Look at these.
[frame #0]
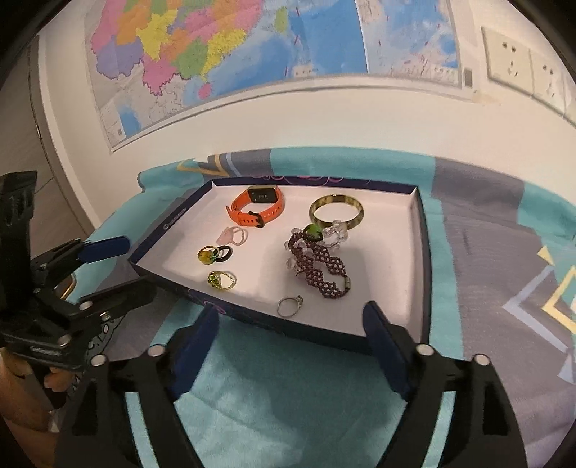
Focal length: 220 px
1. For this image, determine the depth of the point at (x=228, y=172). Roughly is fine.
392mm
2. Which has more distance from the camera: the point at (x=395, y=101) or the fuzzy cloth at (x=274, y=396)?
the point at (x=395, y=101)
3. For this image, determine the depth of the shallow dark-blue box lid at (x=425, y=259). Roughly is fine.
152mm
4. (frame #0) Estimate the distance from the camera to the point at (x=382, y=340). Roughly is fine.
83mm
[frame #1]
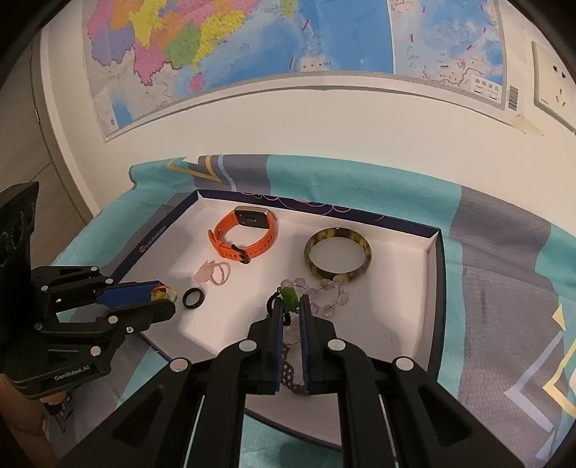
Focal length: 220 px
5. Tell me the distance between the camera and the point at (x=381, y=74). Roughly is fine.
163mm
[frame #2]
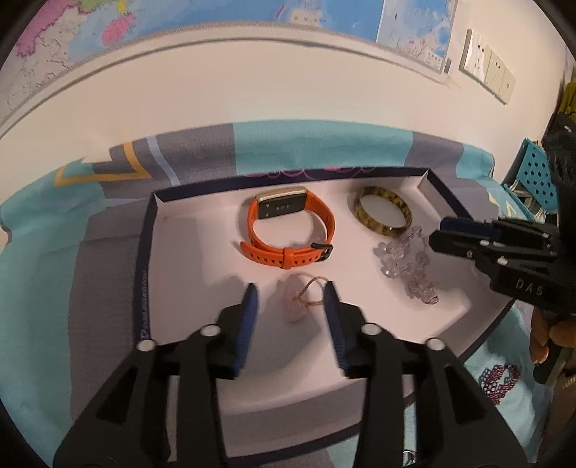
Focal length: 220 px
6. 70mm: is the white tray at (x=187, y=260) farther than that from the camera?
yes
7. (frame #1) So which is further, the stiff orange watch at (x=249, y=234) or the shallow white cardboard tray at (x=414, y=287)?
the stiff orange watch
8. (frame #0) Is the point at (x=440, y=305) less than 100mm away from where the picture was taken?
no
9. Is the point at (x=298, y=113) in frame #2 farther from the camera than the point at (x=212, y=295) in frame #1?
yes
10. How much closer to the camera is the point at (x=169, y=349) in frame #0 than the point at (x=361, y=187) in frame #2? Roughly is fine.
148mm
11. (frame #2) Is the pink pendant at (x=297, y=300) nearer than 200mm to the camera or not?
yes
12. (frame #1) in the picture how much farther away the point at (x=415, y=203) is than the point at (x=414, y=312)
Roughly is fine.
75mm
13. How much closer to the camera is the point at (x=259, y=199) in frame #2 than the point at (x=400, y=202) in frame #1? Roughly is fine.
72mm
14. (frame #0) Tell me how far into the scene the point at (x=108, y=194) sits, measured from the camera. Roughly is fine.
728mm
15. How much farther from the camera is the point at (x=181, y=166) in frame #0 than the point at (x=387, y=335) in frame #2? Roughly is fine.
352mm
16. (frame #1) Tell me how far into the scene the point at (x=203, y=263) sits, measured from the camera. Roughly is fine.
220mm
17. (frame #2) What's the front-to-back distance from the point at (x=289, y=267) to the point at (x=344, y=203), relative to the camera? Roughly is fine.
53mm
